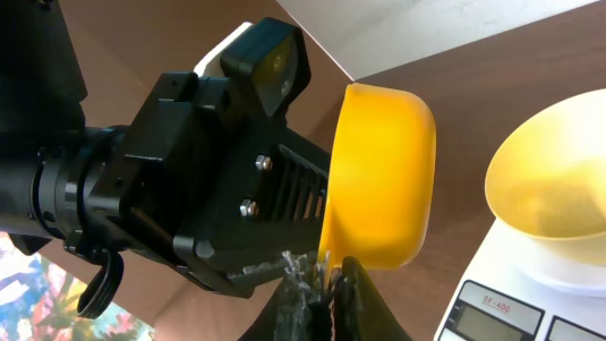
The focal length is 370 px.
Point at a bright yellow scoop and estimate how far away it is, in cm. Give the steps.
Position in the image: (383, 152)
Endpoints: (369, 267), (393, 90)
Span in the image = √((393 − 369)² + (267 − 90)²) = 179 px
Actual span ≈ 5.6 cm
Depth = focal length × actual span / span in the image = 370 × 5.6 / 179 = 11.6 cm
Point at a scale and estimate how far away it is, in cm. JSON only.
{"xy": [589, 304], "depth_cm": 21.9}
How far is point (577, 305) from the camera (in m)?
0.224
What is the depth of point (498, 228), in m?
0.292
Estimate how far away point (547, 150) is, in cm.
27.9
